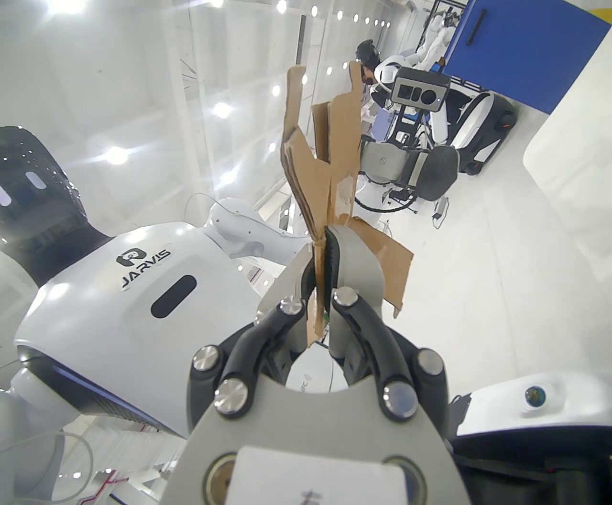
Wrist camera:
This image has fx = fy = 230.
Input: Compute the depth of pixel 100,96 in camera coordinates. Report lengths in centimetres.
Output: 308
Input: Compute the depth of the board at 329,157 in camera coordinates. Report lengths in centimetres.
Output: 11
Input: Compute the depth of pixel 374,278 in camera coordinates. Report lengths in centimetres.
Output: 10
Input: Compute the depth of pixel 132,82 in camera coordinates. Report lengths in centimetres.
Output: 334
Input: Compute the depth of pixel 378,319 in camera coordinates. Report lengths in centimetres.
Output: 8
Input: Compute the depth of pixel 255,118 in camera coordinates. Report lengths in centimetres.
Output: 524
